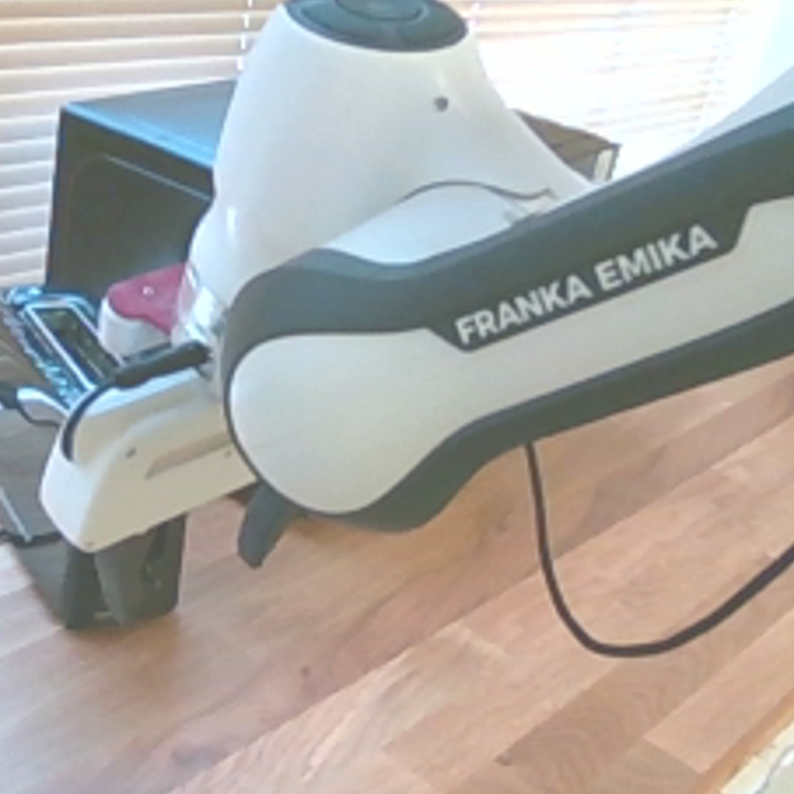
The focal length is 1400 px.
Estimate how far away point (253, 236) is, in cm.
54.9
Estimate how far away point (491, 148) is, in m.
0.507
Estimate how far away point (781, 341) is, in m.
0.373
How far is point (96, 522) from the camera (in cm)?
61.1
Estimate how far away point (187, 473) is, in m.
0.632
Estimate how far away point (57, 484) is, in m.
0.611
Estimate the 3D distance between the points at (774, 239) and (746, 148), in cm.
2.5
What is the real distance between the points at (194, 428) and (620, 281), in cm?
26.3
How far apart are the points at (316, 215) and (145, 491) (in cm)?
16.0
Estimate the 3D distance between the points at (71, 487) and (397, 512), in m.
0.194
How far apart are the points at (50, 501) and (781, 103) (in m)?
0.365
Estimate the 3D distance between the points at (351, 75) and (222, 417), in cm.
18.0
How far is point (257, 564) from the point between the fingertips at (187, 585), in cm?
4.1
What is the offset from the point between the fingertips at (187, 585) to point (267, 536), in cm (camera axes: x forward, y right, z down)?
0.0, 4.3, -2.6
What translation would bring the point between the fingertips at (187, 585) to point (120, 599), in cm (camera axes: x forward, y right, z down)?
-4.9, -3.0, 0.0
